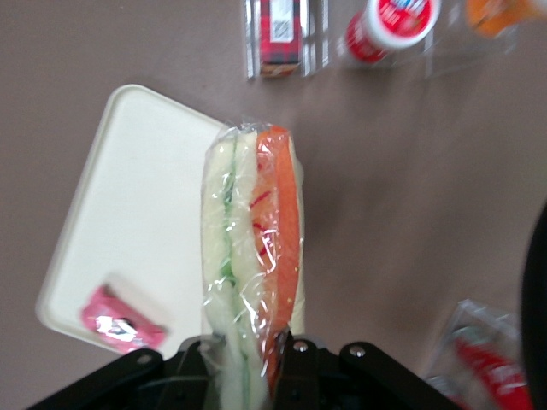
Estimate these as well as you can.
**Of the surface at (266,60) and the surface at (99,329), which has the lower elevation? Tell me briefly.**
Of the surface at (266,60) and the surface at (99,329), the surface at (99,329) is lower.

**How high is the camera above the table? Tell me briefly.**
The camera is 0.445 meters above the table.

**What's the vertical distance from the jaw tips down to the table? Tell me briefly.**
To bring its tips level with the table, the hand must descend 0.307 meters.

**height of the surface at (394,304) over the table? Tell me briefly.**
The surface at (394,304) is 0.000 meters above the table.

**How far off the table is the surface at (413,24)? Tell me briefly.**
The surface at (413,24) is 0.169 meters above the table.

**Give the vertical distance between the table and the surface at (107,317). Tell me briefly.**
Relative to the table, the height of the surface at (107,317) is 0.019 meters.

